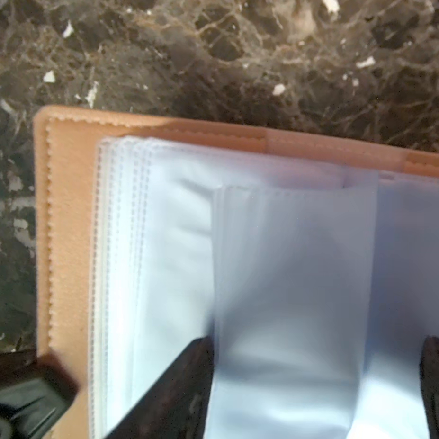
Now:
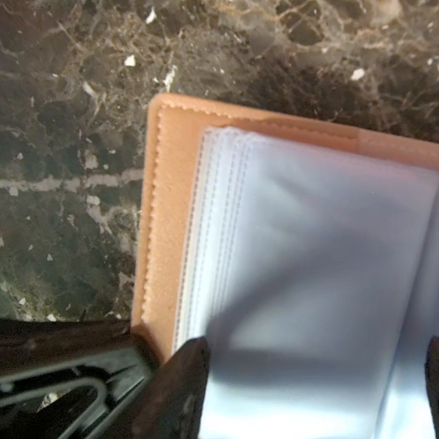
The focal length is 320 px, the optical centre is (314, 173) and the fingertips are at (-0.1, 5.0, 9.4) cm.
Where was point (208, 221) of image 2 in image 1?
[116, 234]
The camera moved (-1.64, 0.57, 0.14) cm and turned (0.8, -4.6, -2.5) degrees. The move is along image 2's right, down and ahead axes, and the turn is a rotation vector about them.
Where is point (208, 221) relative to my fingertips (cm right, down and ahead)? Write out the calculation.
Same point in image 1: (116, 234)
Lens distortion: small
Without the rotation = (116, 234) rotated by (-0.8, 4.6, 2.5) degrees = (147, 228)
Shift in x = 147 − 208 = -61 px
Pixels from centre = 147 − 314 = -167 px
Depth = (focal length × move right − pixels from centre × move ahead) / shift = (320 × (-1.64) − (-167) × 0.14) / (-61) = (-524.8 − (-23.38)) / (-61) = -501.42 / (-61) = 8.2 cm
Right of the camera = (x − centre x) × depth / focal length = (208 − 314) × 8.2 / 320 = -2.7 cm
Down from the camera = (y − centre y) × depth / focal length = (221 − 173) × 8.2 / 320 = 1.2 cm
Offset = (right, down, depth) − fingertips = (-2.7, 1.2, 8.2) − (-0.1, 5.0, 9.4) = (-2.6, -3.8, -1.2) cm
Between the fingers? no
